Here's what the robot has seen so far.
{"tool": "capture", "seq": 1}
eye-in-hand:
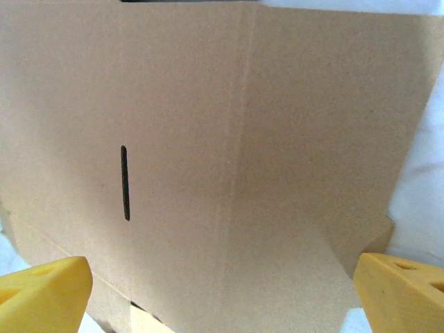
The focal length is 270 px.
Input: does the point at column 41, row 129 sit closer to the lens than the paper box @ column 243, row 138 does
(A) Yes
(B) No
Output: B
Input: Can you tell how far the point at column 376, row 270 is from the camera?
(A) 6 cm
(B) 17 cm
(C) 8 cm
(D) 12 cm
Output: C
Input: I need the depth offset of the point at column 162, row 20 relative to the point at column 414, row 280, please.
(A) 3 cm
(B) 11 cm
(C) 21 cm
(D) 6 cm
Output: A
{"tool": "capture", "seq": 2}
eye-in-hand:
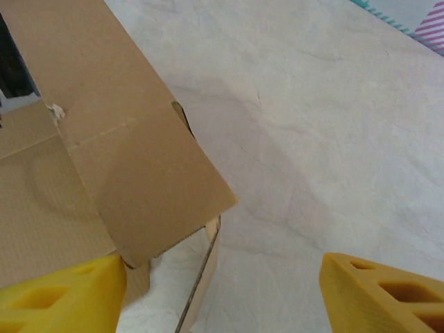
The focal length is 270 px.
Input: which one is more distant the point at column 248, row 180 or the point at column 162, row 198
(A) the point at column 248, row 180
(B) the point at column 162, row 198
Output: A
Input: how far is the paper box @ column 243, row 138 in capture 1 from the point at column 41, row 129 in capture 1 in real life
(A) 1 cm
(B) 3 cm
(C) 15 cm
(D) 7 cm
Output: C
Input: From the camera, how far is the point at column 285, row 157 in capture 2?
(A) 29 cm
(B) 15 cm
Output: A
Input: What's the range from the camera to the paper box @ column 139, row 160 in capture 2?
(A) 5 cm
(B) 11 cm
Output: B
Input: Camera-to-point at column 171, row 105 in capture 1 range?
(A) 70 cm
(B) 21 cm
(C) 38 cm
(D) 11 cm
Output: D
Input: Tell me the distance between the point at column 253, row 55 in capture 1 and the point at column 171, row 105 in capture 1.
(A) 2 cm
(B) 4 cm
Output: B
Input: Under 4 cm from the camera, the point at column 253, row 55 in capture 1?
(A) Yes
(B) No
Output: B
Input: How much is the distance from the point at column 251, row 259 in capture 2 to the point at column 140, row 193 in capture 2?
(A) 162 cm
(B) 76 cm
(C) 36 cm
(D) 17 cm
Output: D
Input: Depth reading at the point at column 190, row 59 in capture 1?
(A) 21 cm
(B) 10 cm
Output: B
